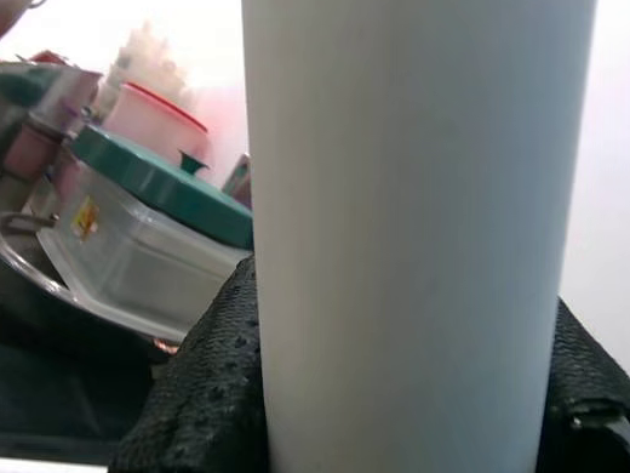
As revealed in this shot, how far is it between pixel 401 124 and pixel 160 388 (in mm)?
43

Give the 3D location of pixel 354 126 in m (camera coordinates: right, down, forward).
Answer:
(0.004, -0.012, 0.054)

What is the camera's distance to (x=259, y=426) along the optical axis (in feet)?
0.201

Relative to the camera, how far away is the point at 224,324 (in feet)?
0.230

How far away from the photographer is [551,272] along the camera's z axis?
60 millimetres

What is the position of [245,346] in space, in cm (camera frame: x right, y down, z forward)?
(-0.9, 1.4, 6.5)

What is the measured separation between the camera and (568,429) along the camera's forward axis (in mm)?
56

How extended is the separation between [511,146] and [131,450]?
54mm

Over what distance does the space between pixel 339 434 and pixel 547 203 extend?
0.120 feet

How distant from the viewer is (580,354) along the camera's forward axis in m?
0.063

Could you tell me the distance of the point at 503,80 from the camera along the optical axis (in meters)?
0.052

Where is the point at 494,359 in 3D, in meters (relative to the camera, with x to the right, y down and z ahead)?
(0.020, 0.014, 0.056)

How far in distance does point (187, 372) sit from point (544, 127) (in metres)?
0.052

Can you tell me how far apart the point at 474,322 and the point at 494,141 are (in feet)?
0.067

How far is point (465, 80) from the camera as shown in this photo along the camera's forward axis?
5.1 centimetres

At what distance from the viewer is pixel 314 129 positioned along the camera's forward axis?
0.057 m

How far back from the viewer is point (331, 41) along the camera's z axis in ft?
0.173
